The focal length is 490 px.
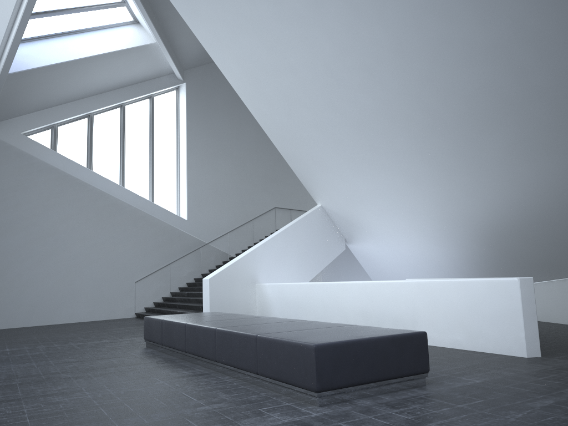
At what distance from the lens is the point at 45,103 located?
1613 centimetres

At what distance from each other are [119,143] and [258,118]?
273 inches

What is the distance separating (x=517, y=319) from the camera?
22.6ft

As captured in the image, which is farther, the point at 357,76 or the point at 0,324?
the point at 0,324

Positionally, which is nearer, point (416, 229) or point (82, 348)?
point (82, 348)

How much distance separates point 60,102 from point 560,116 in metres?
15.1

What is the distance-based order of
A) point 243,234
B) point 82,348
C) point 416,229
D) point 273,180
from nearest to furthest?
point 82,348
point 416,229
point 243,234
point 273,180

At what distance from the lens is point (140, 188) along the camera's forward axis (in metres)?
19.3

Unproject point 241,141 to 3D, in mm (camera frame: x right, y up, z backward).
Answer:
(-1990, 3325, -22767)

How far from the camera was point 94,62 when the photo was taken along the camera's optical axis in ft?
53.1

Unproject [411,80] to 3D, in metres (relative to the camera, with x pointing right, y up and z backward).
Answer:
(2.30, 2.38, -8.86)

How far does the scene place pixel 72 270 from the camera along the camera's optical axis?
16396 millimetres

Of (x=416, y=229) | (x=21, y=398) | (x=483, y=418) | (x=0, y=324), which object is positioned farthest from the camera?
(x=0, y=324)

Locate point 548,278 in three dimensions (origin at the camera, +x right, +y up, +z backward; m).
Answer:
(6.04, -1.50, -11.22)

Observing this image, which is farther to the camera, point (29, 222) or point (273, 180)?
point (273, 180)

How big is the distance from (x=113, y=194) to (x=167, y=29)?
6.24 metres

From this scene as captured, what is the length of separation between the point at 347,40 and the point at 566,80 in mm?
3843

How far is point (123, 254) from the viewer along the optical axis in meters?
17.8

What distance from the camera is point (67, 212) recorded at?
54.2ft

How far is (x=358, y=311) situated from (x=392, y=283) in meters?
1.18

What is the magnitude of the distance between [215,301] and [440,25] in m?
8.11

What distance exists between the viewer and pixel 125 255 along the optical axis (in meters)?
17.9

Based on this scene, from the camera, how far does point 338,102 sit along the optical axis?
36.3ft
